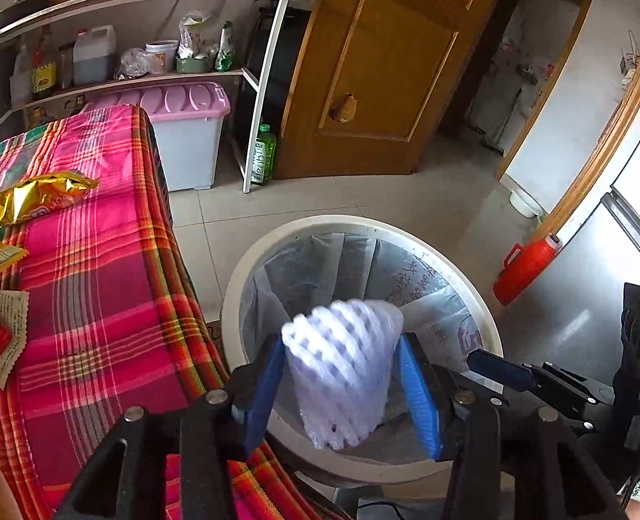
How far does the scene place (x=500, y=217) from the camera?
1546mm

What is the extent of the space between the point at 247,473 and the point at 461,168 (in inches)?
87.12

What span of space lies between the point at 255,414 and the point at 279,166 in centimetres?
109.8

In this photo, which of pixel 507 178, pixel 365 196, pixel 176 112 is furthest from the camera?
pixel 507 178

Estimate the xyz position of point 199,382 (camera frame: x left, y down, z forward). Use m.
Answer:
(0.055, 0.055, 0.116)

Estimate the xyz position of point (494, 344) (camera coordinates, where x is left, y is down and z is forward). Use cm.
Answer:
(-15.9, 7.7, 22.5)

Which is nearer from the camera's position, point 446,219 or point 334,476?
point 334,476

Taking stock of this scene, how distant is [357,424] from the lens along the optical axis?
0.118 meters

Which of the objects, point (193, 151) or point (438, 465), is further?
point (193, 151)

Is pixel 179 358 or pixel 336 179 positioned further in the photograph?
pixel 336 179

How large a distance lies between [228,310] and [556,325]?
60.2 centimetres

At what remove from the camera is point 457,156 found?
6.826 ft

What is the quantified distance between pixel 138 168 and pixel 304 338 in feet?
0.671

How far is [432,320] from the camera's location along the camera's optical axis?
0.961 feet

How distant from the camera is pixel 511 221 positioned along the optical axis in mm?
1576

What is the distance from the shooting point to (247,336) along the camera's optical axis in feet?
0.704

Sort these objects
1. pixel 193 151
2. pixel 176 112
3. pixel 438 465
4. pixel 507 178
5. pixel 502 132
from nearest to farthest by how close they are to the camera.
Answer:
pixel 438 465 → pixel 176 112 → pixel 193 151 → pixel 507 178 → pixel 502 132

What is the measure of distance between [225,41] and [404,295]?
103.7 centimetres

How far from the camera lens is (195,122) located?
75.6 cm

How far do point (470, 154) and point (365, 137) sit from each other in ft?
5.395

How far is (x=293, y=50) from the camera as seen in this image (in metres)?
0.785

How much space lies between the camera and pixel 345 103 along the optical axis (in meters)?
0.989

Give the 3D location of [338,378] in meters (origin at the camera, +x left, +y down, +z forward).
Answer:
(-0.007, 0.049, 0.112)
